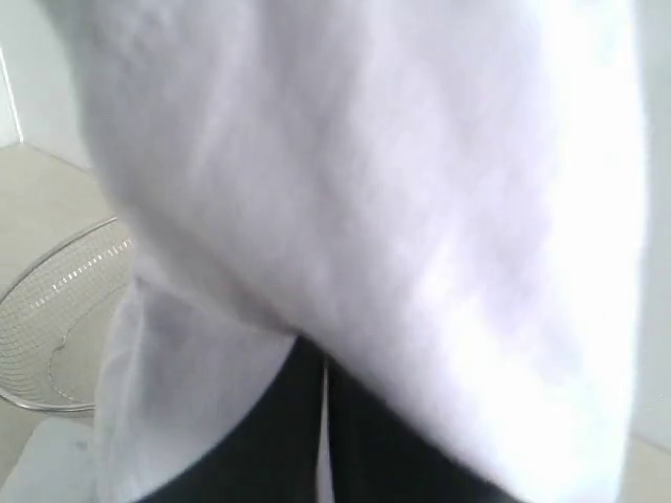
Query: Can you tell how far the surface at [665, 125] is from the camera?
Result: The depth is 0.359 meters.
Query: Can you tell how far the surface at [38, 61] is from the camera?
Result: The depth is 0.709 meters.
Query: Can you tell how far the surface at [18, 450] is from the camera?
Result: The depth is 0.416 meters.
